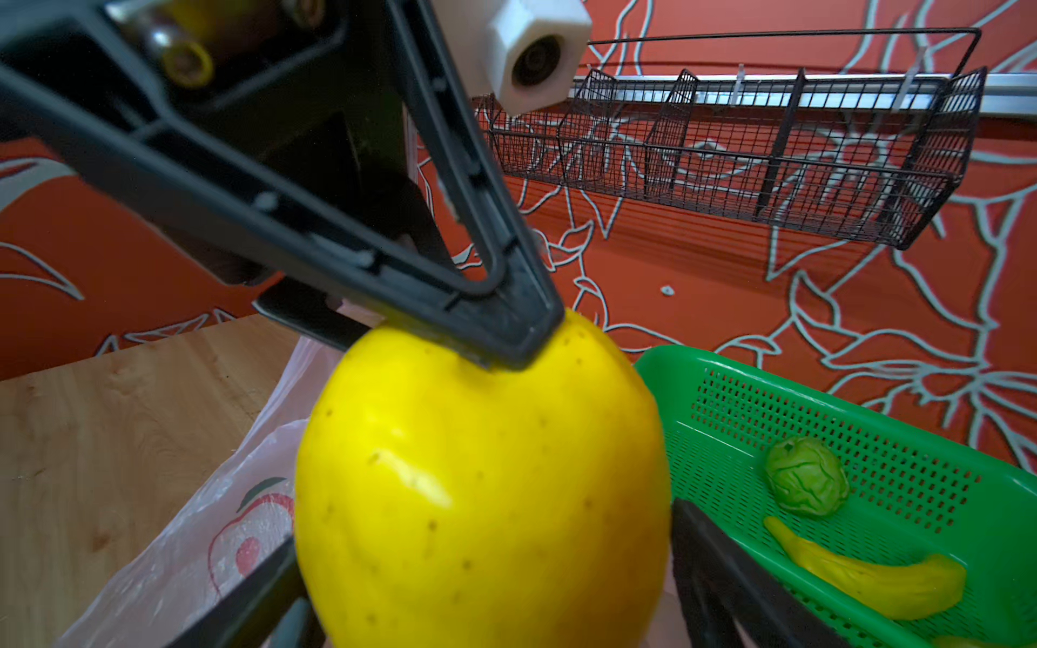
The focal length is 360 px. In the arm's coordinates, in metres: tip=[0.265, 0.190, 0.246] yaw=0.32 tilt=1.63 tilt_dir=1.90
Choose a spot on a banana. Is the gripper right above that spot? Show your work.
Banana: at (909, 592)
Spot straight below the gripper: (502, 520)
Error right in the picture ≈ 0.343 m
Error up in the picture ≈ 0.114 m, ignoring height (the point only appears below the landing spot because of the viewpoint)
Picture right, in the arm's axes = (cos(yaw), sin(yaw)) = (cos(0.32), sin(0.32)) = (0.949, 0.315)
Picture up, in the arm's axes = (-sin(yaw), cos(yaw)) = (-0.315, 0.949)
Move = error right × picture right + error up × picture up = 0.343 × (0.949, 0.315) + 0.114 × (-0.315, 0.949) = (0.290, 0.216) m
Target = tip + move = (0.265, 0.190) + (0.290, 0.216) = (0.555, 0.406) m
Distance to move = √(0.290² + 0.216²) = 0.362 m
Lined up (within 0.02 m)? 0.362 ≥ 0.02, so no
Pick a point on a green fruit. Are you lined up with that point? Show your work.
Green fruit: at (808, 482)
Spot straight below the gripper: (502, 520)
Error right in the picture ≈ 0.314 m
Error up in the picture ≈ 0.193 m
Picture right, in the arm's axes = (cos(yaw), sin(yaw)) = (cos(0.32), sin(0.32)) = (0.949, 0.315)
Picture up, in the arm's axes = (-sin(yaw), cos(yaw)) = (-0.315, 0.949)
Move = error right × picture right + error up × picture up = 0.314 × (0.949, 0.315) + 0.193 × (-0.315, 0.949) = (0.237, 0.282) m
Target = tip + move = (0.265, 0.190) + (0.237, 0.282) = (0.502, 0.472) m
Distance to move = √(0.237² + 0.282²) = 0.368 m
Lined up (within 0.02 m)? 0.368 ≥ 0.02, so no
